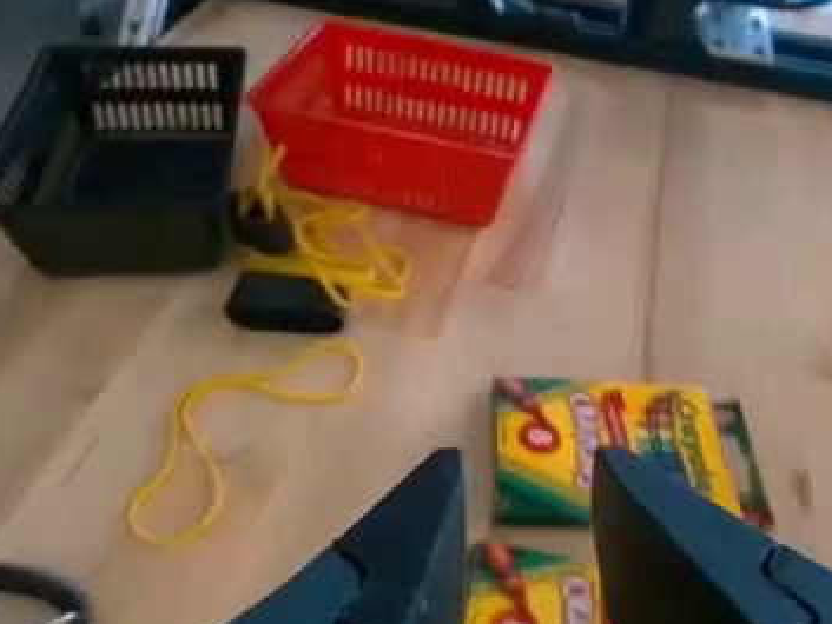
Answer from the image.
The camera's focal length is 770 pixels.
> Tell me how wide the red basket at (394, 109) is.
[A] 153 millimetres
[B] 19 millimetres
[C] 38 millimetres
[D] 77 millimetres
A
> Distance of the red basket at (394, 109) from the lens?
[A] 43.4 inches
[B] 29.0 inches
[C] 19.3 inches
C
